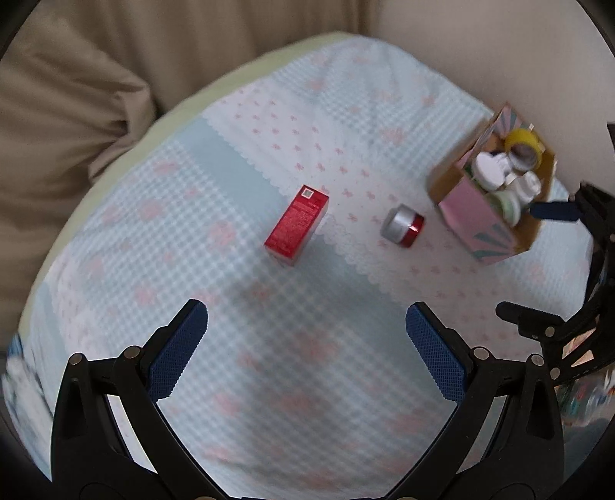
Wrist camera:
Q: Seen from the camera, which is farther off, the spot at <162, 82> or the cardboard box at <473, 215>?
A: It's the spot at <162, 82>.
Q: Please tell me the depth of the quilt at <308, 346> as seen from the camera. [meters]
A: The camera is 0.292 m from the quilt at <308, 346>.
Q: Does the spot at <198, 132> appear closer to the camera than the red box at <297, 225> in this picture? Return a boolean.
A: false
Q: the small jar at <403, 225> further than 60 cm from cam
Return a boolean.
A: false
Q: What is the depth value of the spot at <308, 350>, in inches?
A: About 11.4 in from the camera.
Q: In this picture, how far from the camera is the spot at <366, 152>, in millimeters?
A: It's about 388 mm away.
